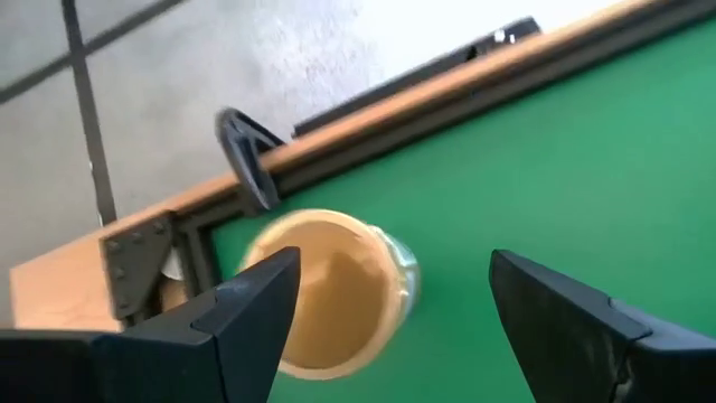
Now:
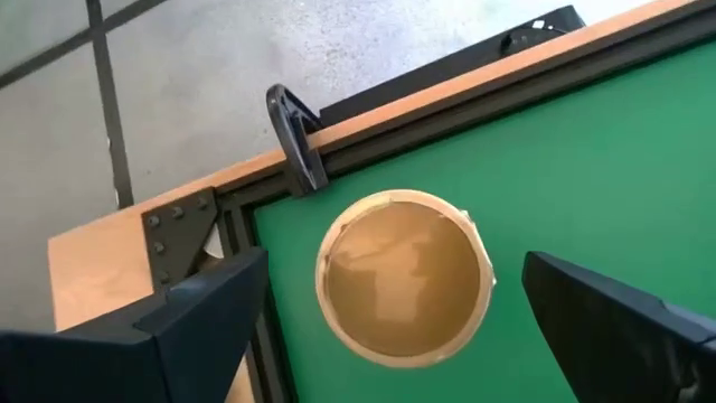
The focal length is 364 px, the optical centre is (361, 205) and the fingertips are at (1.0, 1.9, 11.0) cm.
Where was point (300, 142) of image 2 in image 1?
[252, 164]
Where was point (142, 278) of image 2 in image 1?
[104, 303]
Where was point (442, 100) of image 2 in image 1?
[393, 115]
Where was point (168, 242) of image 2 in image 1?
[127, 267]
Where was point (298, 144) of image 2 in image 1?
[249, 166]
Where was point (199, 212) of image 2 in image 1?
[156, 236]
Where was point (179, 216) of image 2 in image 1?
[137, 241]
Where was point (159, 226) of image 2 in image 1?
[120, 251]
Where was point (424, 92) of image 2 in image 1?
[378, 108]
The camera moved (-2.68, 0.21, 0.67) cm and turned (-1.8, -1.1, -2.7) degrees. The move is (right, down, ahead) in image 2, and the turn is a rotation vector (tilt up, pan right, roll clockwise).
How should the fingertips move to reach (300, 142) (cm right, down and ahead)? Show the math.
Match in image 1: (252, 164)
Lens distortion: small
Corrected for the turn = (252, 164) rotated by (1.8, 1.1, 2.7) degrees = (261, 148)
Disparity in x = 261 - 300 = -39 px
Pixels from centre = 261 - 361 = -100 px
Depth = (focal length * move right - pixels from centre * move ahead) / disparity = (364 * (-2.68) - (-100) * 0.67) / (-39) = (-975.52 - (-67)) / (-39) = -908.52 / (-39) = 23.3 cm
Right of the camera = (x - centre x) * depth / focal length = (300 - 361) * 23.3 / 364 = -3.9 cm
Down from the camera = (y - centre y) * depth / focal length = (142 - 205) * 23.3 / 364 = -4.0 cm
Offset = (right, down, depth) - fingertips = (-3.9, -4.0, 23.3) - (1.0, 1.9, 11.0) = (-4.9, -5.9, 12.3) cm
Between the fingers? no
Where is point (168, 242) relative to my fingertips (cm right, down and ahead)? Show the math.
Match in image 1: (127, 267)
Lens distortion: small
Corrected for the turn = (127, 267) rotated by (1.8, 1.1, 2.7) degrees = (135, 244)
Disparity in x = 135 - 168 = -33 px
Pixels from centre = 135 - 361 = -226 px
Depth = (focal length * move right - pixels from centre * move ahead) / disparity = (364 * (-2.68) - (-226) * 0.67) / (-33) = (-975.52 - (-151.42)) / (-33) = -824.1 / (-33) = 25.0 cm
Right of the camera ≈ -13.4 cm
Down from the camera ≈ 2.6 cm
Offset = (right, down, depth) - fingertips = (-13.4, 2.6, 25.0) - (1.0, 1.9, 11.0) = (-14.4, 0.7, 14.0) cm
Between the fingers? no
